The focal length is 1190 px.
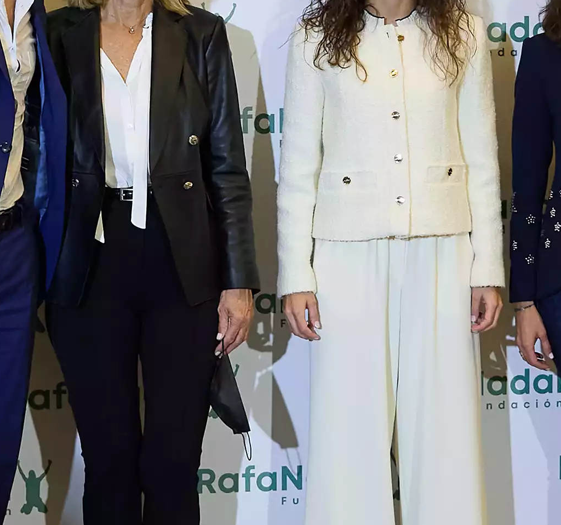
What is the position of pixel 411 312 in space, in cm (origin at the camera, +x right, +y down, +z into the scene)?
(32, 12, 287)

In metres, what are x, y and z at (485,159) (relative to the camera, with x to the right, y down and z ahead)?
(0.50, -0.25, 2.93)

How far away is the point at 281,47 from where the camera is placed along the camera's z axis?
10.5 feet

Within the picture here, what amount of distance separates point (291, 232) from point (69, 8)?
74cm

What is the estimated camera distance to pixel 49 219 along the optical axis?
2.66 meters

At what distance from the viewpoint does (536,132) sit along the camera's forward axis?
2992mm

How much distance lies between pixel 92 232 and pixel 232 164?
0.38 m

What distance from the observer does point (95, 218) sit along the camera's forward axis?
266cm

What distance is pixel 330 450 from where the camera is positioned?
2.87 metres

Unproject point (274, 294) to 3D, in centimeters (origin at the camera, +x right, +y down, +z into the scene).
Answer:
(-2, 9, 321)

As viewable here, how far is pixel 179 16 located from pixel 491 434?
143cm

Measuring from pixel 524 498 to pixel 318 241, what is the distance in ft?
3.30

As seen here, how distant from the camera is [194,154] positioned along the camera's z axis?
9.02ft

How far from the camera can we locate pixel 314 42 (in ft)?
9.57

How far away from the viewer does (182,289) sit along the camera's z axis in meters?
2.70

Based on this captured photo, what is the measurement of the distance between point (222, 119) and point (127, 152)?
26 centimetres

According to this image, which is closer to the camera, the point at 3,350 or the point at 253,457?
the point at 3,350

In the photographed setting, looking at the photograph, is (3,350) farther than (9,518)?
No

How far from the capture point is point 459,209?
9.46 ft

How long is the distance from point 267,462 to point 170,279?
0.77m
